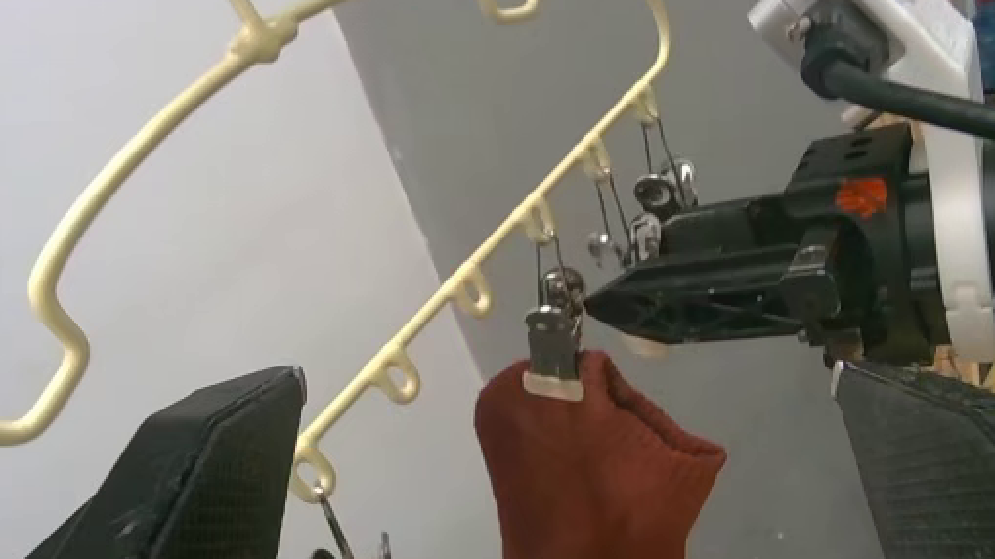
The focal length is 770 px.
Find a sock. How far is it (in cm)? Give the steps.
Location: (601, 483)
Edge pixels: (502, 523), (711, 484)
Size in pixels = sqrt((711 - 502)^2 + (523 - 484)^2) = 213 px
Actual size: about 7.4 cm
Depth = focal length * actual size / size in pixels = 770 * 7.4 / 213 = 26.8 cm
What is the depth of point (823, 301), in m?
0.181
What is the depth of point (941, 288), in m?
0.182
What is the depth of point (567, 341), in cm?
22.7
